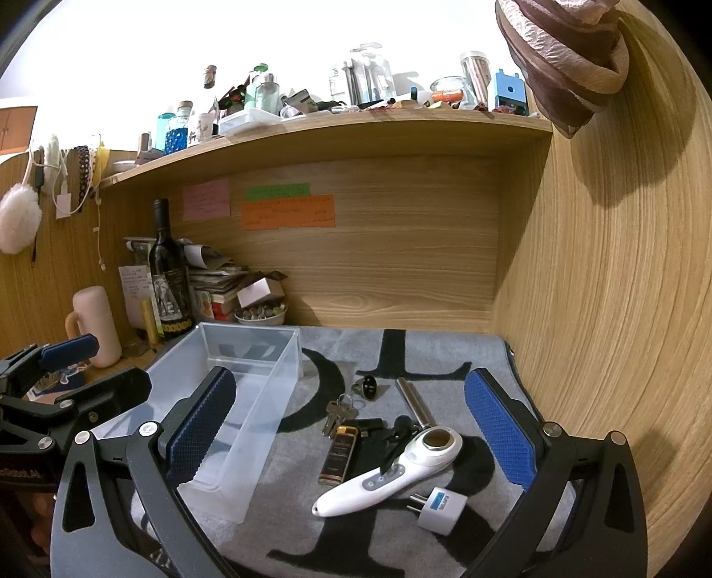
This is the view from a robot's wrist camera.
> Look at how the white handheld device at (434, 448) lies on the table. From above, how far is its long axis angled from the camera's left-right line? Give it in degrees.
24°
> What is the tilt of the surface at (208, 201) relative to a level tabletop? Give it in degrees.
90°
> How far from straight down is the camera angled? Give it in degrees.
73°
